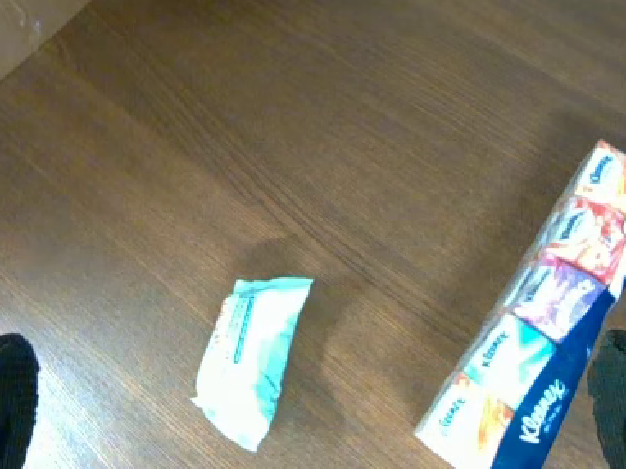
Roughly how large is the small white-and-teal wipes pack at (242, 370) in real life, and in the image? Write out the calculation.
True span ≈ 11.1 cm
Edge pixels: (224, 434), (268, 281)
Apparent span = √((268 − 224)² + (434 − 281)²) = 159 px
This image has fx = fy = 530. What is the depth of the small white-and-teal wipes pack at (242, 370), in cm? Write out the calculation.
Distance from the camera = focal length × true span / apparent span = 530 × 11.1 / 159 = 37.0 cm
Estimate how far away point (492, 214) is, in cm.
46.3
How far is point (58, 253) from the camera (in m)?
0.479
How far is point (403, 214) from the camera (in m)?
0.469
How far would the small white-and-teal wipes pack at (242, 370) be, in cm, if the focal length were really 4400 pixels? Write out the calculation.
Distance from the camera = focal length × true span / apparent span = 4400 × 11.1 / 159 = 307.2 cm
